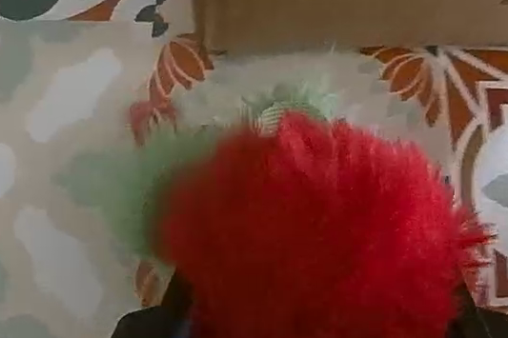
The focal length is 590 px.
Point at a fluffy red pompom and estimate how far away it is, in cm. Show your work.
Location: (320, 243)
Opposite edges: (166, 259), (448, 325)
Span in pixels = sqrt((448 - 166)^2 + (325 - 259)^2) = 290 px
Physical span: about 4.9 cm
Depth = focal length * physical span / span in pixels = 590 * 4.9 / 290 = 10.0 cm
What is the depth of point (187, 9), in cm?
18.4
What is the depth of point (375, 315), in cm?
8.9
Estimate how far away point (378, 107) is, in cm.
18.3
